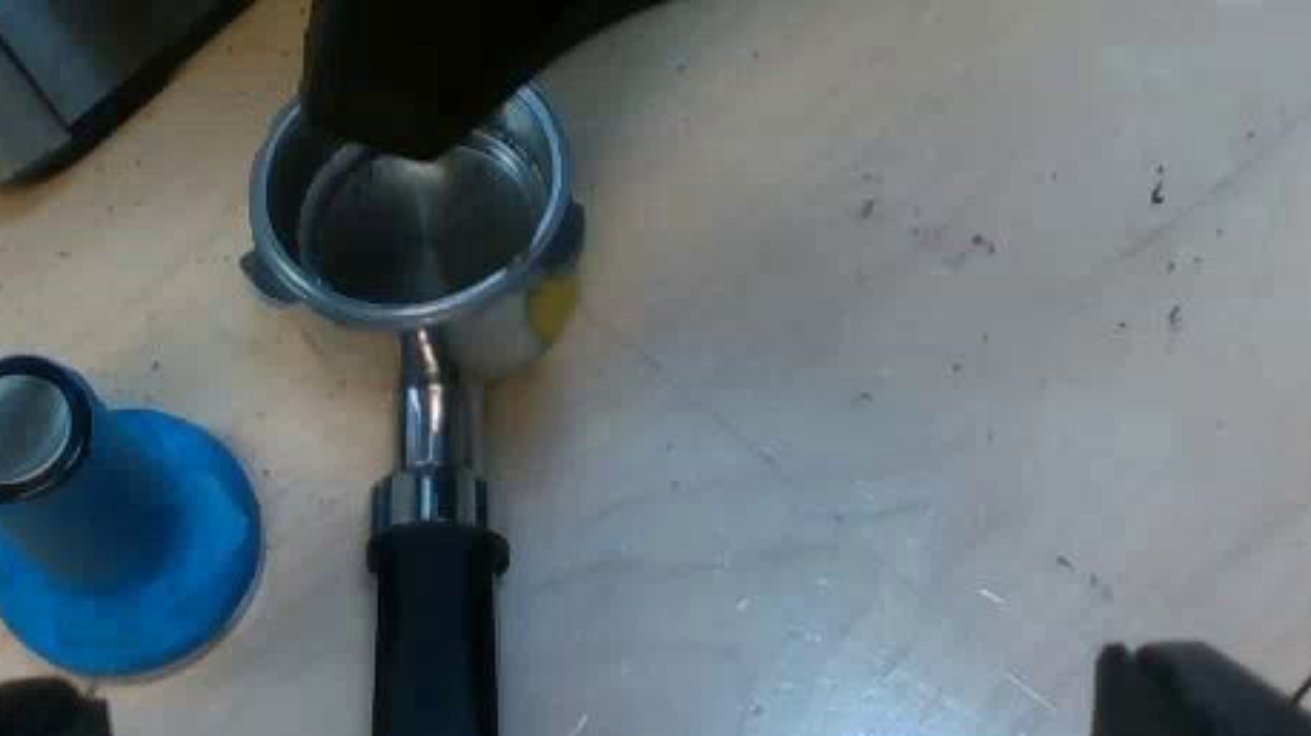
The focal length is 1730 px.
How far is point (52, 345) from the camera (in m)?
0.346
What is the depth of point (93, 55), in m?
0.339
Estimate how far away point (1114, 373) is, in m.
0.337
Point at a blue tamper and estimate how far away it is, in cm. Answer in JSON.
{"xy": [118, 511], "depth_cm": 28.5}
